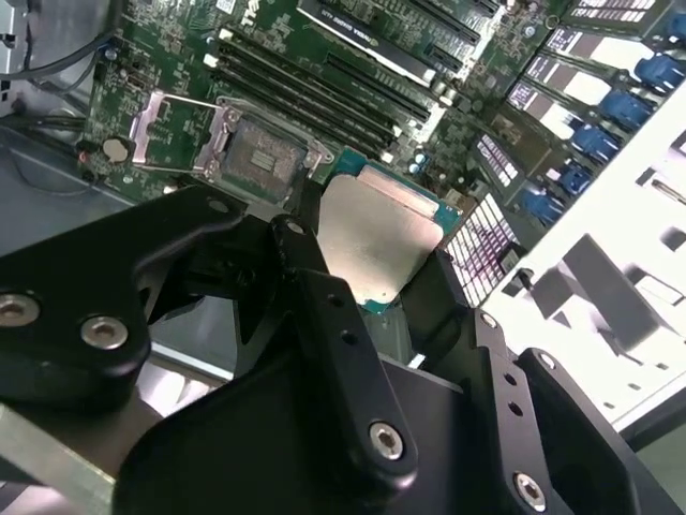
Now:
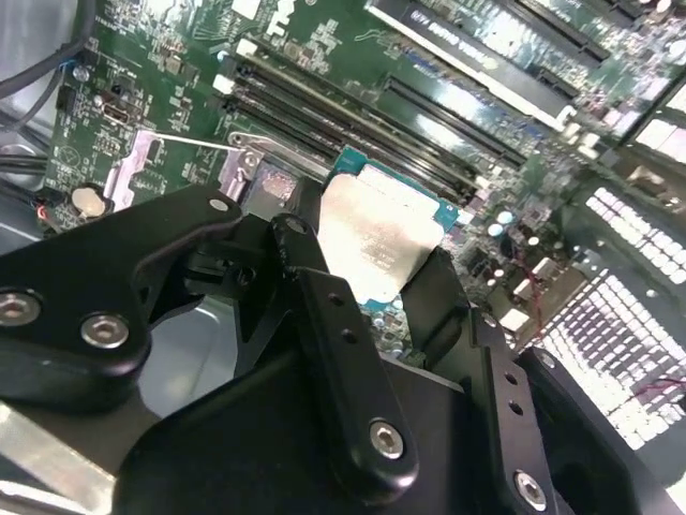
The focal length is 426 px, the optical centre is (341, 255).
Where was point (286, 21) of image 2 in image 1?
[254, 15]
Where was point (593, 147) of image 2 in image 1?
[453, 98]
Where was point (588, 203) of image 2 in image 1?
[479, 147]
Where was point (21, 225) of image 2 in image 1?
[64, 169]
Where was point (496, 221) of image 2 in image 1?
[414, 162]
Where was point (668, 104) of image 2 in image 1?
[528, 72]
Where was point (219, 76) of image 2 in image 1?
[207, 55]
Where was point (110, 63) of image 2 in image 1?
[131, 46]
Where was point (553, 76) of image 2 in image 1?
[443, 53]
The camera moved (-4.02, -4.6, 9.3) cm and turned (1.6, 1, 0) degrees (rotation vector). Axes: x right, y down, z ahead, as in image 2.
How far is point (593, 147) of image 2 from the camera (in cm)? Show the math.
In image 1: (453, 98)
Lens distortion: small
Without the rotation = (453, 98) rotated by (-1.6, -1, 0) degrees = (444, 112)
Shift in x = 444 - 593 = -149 px
Pixels from centre = 444 - 341 = 103 px
Depth = (focal length * move right - pixels from centre * move ahead) / shift = (426 * (-4.02) - 103 * 9.3) / (-149) = (-1712.52 - 957.9) / (-149) = -2670.42 / (-149) = 17.9 cm
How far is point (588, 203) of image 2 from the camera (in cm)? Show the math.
In image 1: (479, 147)
Lens distortion: small
Without the rotation = (479, 147) rotated by (-1.6, -1, 0) degrees = (470, 160)
Shift in x = 470 - 588 = -118 px
Pixels from centre = 470 - 341 = 129 px
Depth = (focal length * move right - pixels from centre * move ahead) / shift = (426 * (-4.02) - 129 * 9.3) / (-118) = (-1712.52 - 1199.7) / (-118) = -2912.22 / (-118) = 24.7 cm
